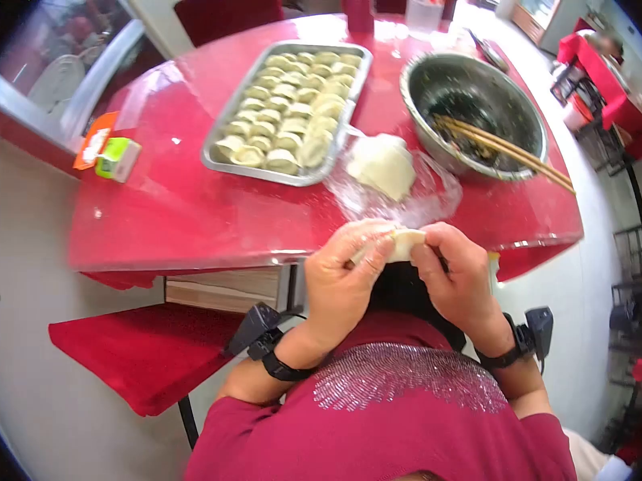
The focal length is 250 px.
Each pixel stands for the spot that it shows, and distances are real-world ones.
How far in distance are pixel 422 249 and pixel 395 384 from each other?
12.5 cm

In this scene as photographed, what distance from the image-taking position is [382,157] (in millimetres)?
294

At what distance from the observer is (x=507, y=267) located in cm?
59.6

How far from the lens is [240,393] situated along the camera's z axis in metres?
0.240

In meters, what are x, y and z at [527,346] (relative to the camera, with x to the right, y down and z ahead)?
(0.218, 0.110, 0.173)

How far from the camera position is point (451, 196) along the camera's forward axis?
0.289 metres

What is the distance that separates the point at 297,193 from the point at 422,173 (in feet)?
0.574

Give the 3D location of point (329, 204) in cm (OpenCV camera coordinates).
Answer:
(1.1, -4.8, 32.5)

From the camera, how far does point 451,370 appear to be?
0.652 ft

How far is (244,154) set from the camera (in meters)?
0.335

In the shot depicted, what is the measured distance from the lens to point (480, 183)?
0.326 meters

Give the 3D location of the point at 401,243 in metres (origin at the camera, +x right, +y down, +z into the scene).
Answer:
(0.065, 0.002, 0.193)

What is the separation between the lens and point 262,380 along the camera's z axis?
24.0 centimetres

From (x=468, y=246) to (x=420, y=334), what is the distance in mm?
217

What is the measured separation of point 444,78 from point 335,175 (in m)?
0.267

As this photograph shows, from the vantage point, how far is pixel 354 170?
1.037ft

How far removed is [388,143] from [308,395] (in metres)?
0.315
